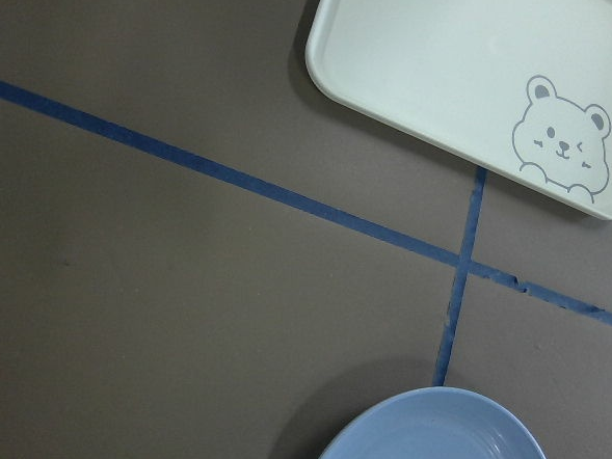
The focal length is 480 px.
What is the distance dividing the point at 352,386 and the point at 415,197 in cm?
14.0

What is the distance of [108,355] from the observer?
0.902 feet

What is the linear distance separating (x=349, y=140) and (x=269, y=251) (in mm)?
99

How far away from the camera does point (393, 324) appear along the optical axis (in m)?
0.34

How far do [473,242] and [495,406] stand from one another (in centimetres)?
11.6

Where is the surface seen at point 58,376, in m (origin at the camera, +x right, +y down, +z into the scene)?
(-0.137, 0.082, 0.266)

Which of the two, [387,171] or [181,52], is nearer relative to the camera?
[181,52]

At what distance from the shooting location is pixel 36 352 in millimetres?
264

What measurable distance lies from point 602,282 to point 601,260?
0.062 ft

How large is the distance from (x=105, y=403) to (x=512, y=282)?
0.29 m

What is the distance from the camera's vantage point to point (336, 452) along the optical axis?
288 millimetres

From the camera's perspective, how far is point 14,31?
0.28 metres

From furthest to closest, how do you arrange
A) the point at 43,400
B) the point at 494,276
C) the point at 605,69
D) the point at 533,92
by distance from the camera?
the point at 605,69 > the point at 533,92 > the point at 494,276 > the point at 43,400

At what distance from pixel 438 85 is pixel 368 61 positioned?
6.0 cm

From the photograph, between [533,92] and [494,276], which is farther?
[533,92]

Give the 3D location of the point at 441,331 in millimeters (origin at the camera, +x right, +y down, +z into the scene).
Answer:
(96, 73, 346)

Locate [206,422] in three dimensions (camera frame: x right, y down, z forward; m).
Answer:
(-0.059, 0.115, 0.287)

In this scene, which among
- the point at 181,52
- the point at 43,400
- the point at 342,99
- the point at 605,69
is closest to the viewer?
the point at 43,400

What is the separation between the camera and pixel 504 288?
0.37m

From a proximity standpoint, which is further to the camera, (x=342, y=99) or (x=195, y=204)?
(x=342, y=99)

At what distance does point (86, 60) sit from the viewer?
0.29 metres

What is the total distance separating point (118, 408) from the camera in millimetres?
273

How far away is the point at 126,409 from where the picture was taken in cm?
27.4
